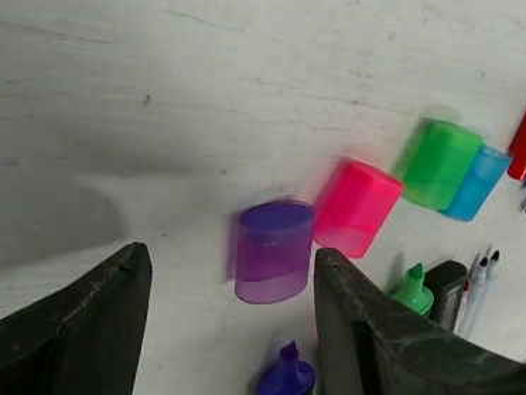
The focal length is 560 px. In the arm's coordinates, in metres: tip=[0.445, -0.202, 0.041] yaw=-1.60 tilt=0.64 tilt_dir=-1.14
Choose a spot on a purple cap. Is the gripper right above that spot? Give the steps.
Purple cap: pixel (275, 230)
Going straight down, the gripper lands at: (187, 214)
Offset right in the image ≈ 0.023 m
Offset up in the image ≈ -0.007 m
Image right, in the arm's axes = (cos(yaw), sin(yaw)) = (cos(-1.60), sin(-1.60)) = (-0.029, -1.000)
Image up, in the arm's axes = (-sin(yaw), cos(yaw)) = (1.000, -0.029)
Move = offset right · image right + offset up · image up = 0.023 · (-0.029, -1.000) + (-0.007) · (1.000, -0.029) = (-0.008, -0.023) m
Target = tip + move = (0.445, -0.202) + (-0.008, -0.023) = (0.437, -0.225) m
Distance to move = √((-0.008)² + (-0.023)²) = 0.024 m
Lined up (within 0.02 m)? 0.024 ≥ 0.02, so no
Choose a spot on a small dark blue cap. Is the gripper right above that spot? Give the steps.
Small dark blue cap: pixel (290, 378)
Going straight down, the gripper lands at: (187, 214)
Offset right in the image ≈ 0.036 m
Offset up in the image ≈ -0.092 m
Image right, in the arm's axes = (cos(yaw), sin(yaw)) = (cos(-1.60), sin(-1.60)) = (-0.029, -1.000)
Image up, in the arm's axes = (-sin(yaw), cos(yaw)) = (1.000, -0.029)
Move = offset right · image right + offset up · image up = 0.036 · (-0.029, -1.000) + (-0.092) · (1.000, -0.029) = (-0.093, -0.033) m
Target = tip + move = (0.445, -0.202) + (-0.093, -0.033) = (0.352, -0.235) m
Distance to move = √((-0.093)² + (-0.033)²) = 0.099 m
Lined up (within 0.02 m)? 0.099 ≥ 0.02, so no
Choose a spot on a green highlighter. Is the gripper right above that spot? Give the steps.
Green highlighter: pixel (440, 152)
Going straight down, the gripper lands at: (187, 214)
Offset right in the image ≈ 0.097 m
Offset up in the image ≈ -0.003 m
Image right, in the arm's axes = (cos(yaw), sin(yaw)) = (cos(-1.60), sin(-1.60)) = (-0.029, -1.000)
Image up, in the arm's axes = (-sin(yaw), cos(yaw)) = (1.000, -0.029)
Move = offset right · image right + offset up · image up = 0.097 · (-0.029, -1.000) + (-0.003) · (1.000, -0.029) = (-0.006, -0.097) m
Target = tip + move = (0.445, -0.202) + (-0.006, -0.097) = (0.439, -0.299) m
Distance to move = √((-0.006)² + (-0.097)²) = 0.097 m
Lined up (within 0.02 m)? 0.097 ≥ 0.02, so no
